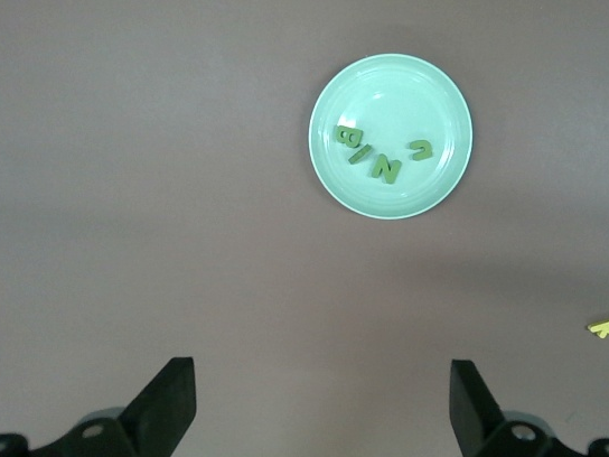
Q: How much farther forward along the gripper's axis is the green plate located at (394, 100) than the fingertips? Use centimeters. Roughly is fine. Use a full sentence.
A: For the fingertips to be even with the green plate located at (394, 100), the arm must advance 39 cm.
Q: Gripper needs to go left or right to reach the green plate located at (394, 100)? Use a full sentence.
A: Relative to my fingers, the green plate located at (394, 100) is on my right.
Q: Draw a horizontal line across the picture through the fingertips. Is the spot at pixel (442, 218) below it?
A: No.
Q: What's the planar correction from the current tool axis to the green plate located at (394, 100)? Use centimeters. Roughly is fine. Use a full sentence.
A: The sideways and vertical offset from the gripper's axis to the green plate located at (394, 100) is 7 cm right and 18 cm up.
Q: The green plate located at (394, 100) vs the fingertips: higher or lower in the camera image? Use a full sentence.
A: The green plate located at (394, 100) is higher in the camera image.
